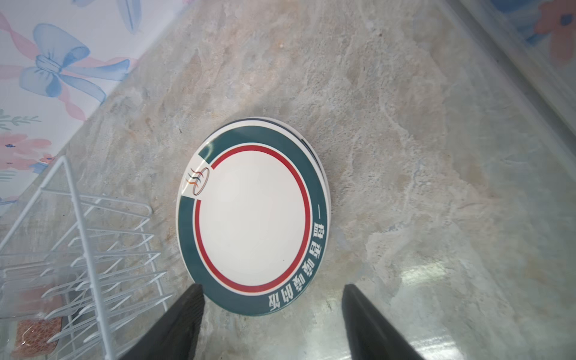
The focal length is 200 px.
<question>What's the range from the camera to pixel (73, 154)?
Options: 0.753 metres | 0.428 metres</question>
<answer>0.428 metres</answer>
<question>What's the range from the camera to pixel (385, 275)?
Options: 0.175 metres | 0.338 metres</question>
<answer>0.175 metres</answer>
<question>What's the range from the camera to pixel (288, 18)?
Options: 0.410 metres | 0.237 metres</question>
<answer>0.237 metres</answer>
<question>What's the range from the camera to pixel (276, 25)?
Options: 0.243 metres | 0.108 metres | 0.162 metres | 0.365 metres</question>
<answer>0.243 metres</answer>
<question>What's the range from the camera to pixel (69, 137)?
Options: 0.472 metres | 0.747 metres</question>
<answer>0.472 metres</answer>
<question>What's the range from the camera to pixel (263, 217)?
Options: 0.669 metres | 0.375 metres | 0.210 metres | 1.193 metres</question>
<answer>0.210 metres</answer>
